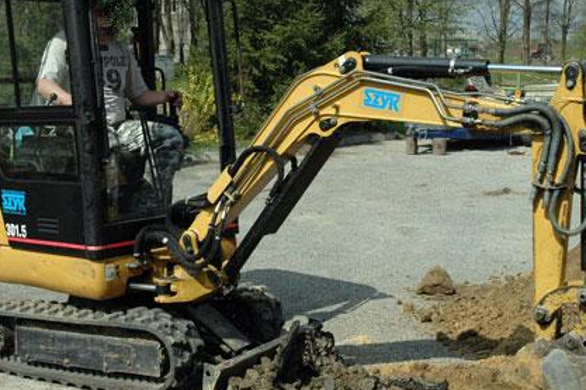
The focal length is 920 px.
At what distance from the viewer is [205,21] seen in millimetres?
6368

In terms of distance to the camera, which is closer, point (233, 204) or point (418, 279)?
point (233, 204)

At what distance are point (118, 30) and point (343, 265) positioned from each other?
400 cm

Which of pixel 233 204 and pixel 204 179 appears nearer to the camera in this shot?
pixel 233 204

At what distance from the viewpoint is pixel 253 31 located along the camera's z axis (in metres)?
20.3

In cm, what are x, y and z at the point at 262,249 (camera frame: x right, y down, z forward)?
(-34, 60, 1003)

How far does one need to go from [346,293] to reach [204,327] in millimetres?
2447

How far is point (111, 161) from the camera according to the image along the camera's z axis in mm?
5662

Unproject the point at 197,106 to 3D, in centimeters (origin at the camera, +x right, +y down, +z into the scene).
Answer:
(-174, -162, 1672)

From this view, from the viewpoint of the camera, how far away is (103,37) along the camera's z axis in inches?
234

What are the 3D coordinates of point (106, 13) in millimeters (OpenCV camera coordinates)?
(-1200, -1164, 5878)

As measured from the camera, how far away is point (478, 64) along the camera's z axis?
4988 millimetres

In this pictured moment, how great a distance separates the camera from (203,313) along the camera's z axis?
6082 mm

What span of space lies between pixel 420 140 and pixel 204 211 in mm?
14504

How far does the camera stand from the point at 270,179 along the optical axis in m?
5.66

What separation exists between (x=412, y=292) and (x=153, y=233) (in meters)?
3.22

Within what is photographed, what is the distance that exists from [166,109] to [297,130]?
1465 millimetres

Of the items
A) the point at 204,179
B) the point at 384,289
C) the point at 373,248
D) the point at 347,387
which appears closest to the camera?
the point at 347,387

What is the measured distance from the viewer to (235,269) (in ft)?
19.5

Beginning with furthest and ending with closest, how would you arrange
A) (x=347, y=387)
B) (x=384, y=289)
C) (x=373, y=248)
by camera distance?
(x=373, y=248), (x=384, y=289), (x=347, y=387)

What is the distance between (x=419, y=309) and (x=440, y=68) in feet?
10.2

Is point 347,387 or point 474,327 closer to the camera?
point 347,387

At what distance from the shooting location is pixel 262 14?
66.7 feet
